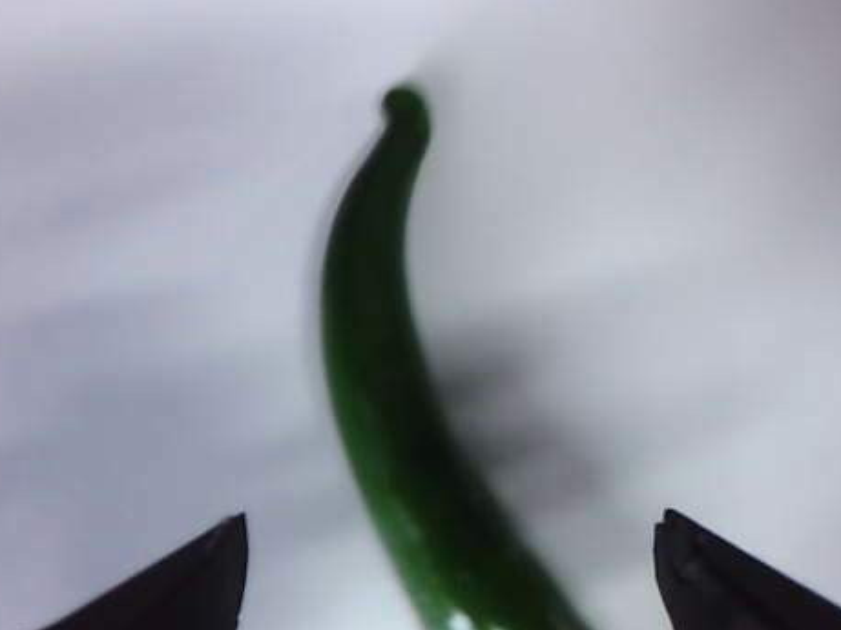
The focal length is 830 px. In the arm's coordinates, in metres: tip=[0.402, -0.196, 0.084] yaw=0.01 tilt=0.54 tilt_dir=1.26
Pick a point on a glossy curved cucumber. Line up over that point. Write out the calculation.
Glossy curved cucumber: at (440, 501)
Where the gripper would land: (425, 533)
Offset right in the image ≈ 0.003 m
Offset up in the image ≈ 0.007 m
Image right, in the arm's axes = (cos(yaw), sin(yaw)) = (cos(0.01), sin(0.01)) = (1.000, 0.010)
Image up, in the arm's axes = (-sin(yaw), cos(yaw)) = (-0.010, 1.000)
Move = offset right × image right + offset up × image up = 0.003 × (1.000, 0.010) + 0.007 × (-0.010, 1.000) = (0.003, 0.007) m
New position = tip + move = (0.402, -0.196) + (0.003, 0.007) = (0.405, -0.189) m
Length of the move = √(0.003² + 0.007²) = 0.008 m
Lined up already (within 0.02 m)? 0.008 < 0.02, so yes
